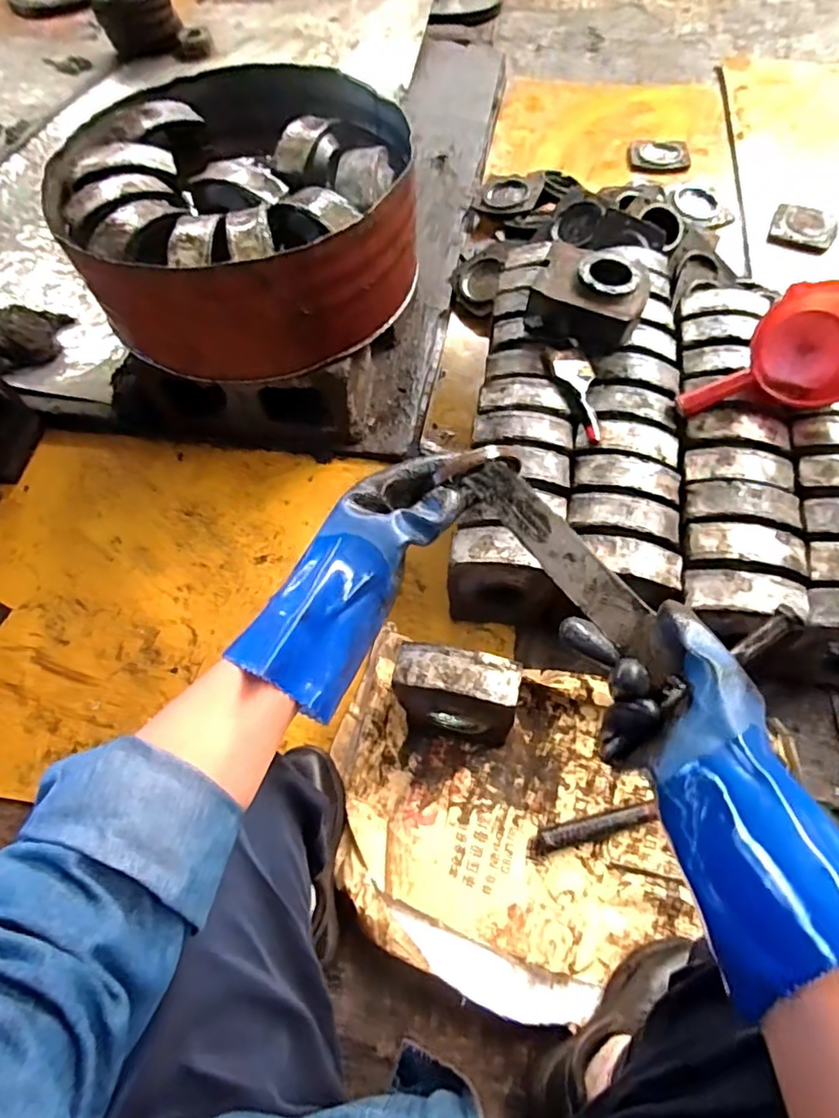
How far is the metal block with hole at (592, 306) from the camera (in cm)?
94.7
